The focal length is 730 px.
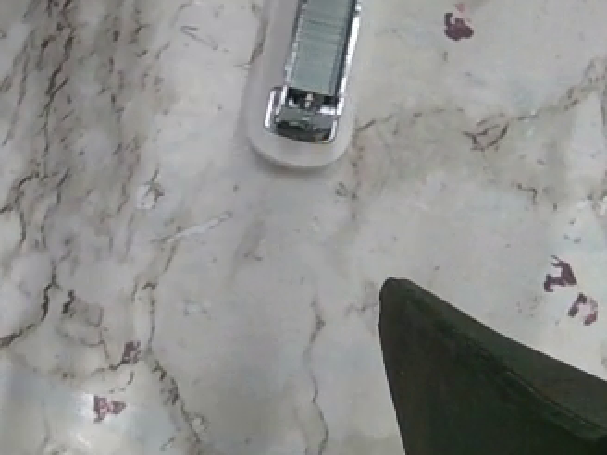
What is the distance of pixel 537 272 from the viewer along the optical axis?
0.222 meters

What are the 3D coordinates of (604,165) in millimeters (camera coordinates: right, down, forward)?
(87, -19, 227)

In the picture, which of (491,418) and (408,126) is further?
(408,126)

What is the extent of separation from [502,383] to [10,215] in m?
0.156

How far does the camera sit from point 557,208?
0.224 m

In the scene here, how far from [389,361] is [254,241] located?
7.5cm

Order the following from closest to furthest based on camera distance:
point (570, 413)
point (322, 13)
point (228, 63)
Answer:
1. point (570, 413)
2. point (322, 13)
3. point (228, 63)

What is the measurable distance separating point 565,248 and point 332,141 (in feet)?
0.249

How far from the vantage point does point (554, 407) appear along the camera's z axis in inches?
3.46

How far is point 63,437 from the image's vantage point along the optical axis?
20.2 centimetres

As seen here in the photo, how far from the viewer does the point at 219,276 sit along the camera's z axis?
21.0 centimetres

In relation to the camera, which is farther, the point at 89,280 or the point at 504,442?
the point at 89,280

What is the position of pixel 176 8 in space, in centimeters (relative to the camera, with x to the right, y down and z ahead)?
(-3.8, -6.6, 21.4)

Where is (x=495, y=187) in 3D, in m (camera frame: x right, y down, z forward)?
(0.055, -0.012, 0.223)

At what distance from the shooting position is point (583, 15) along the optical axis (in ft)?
0.753

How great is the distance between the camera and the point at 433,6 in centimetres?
22.4

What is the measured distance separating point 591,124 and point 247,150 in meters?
0.102

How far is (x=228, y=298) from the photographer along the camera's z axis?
21.0 cm

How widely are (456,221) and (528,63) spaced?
5.2cm

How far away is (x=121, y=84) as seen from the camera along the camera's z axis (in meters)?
0.211

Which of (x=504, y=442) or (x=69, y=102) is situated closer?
(x=504, y=442)

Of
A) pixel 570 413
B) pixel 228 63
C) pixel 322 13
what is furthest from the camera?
pixel 228 63

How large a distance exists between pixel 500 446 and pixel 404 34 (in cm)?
15.2
